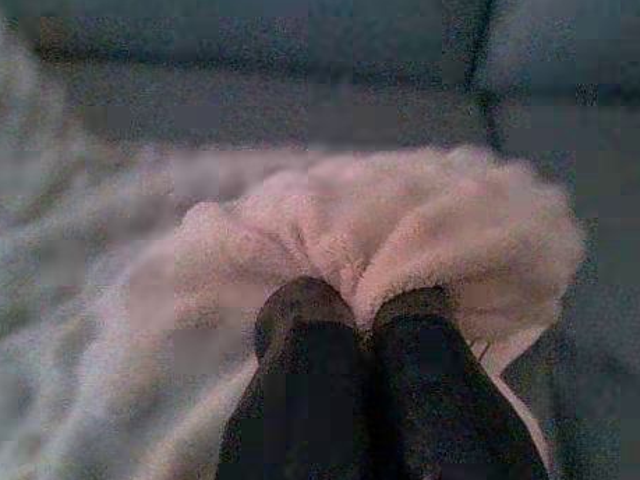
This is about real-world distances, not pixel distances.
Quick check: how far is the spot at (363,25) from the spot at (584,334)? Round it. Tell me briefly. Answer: Around 12 inches, point to point.
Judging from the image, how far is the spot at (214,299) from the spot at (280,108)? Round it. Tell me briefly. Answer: Roughly 14 inches in a straight line.
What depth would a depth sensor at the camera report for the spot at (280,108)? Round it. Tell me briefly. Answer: Roughly 17 inches.
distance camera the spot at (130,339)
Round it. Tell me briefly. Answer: Estimated at 4 inches.
